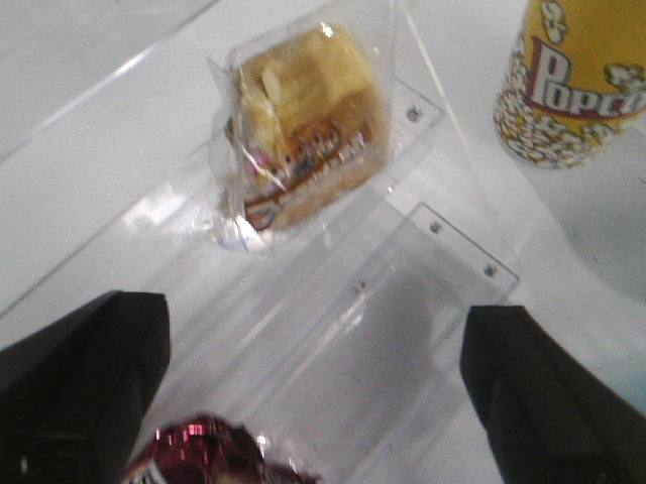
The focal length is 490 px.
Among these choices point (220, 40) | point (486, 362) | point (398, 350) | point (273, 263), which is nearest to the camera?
point (486, 362)

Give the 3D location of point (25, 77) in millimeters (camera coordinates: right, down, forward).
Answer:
(-263, -126, 440)

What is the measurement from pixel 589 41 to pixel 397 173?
0.16m

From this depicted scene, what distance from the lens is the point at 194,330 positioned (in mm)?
338

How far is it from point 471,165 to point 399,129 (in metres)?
0.07

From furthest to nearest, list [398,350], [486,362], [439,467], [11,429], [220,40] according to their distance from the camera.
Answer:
[220,40], [398,350], [439,467], [486,362], [11,429]

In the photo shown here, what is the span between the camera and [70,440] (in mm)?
67

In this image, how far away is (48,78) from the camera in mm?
439

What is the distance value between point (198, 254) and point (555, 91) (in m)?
0.26

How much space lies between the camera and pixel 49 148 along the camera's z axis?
1.335ft

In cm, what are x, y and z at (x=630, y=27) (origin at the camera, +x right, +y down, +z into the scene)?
(15.2, -9.5, 24.6)

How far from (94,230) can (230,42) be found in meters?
0.20

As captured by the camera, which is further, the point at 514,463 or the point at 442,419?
the point at 442,419

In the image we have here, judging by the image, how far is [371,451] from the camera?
0.992ft

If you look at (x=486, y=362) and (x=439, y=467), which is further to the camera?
(x=439, y=467)

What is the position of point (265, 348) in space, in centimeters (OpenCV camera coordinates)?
(-3.9, 8.6, 33.1)

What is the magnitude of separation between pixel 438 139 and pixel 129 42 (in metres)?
0.29

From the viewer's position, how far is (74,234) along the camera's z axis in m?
0.37

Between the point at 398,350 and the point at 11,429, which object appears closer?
the point at 11,429

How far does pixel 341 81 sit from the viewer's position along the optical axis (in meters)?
0.20

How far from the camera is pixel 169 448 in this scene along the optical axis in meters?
0.19

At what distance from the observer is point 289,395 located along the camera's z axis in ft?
1.04

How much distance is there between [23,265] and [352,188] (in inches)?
10.42
